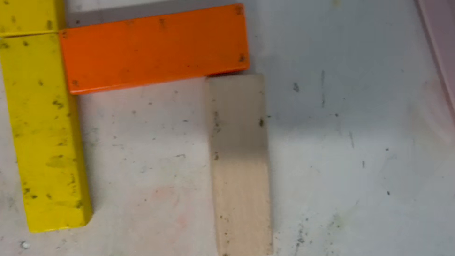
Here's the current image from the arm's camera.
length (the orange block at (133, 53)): 3.5 inches
